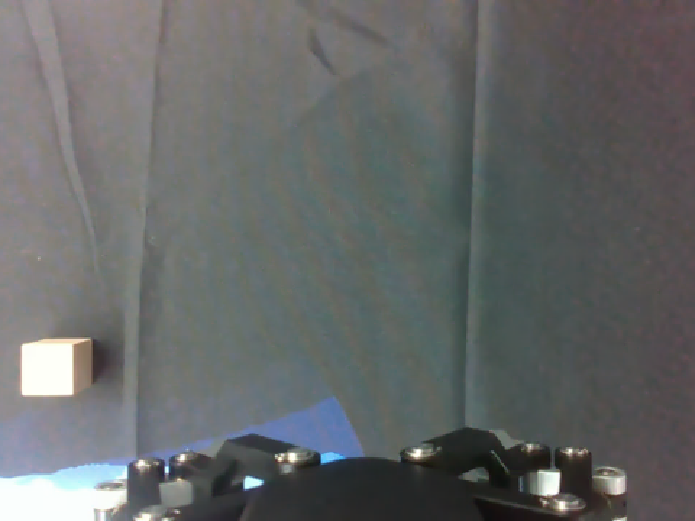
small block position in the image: (54,366)
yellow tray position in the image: No yellow tray in view
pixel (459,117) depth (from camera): 16.2 in
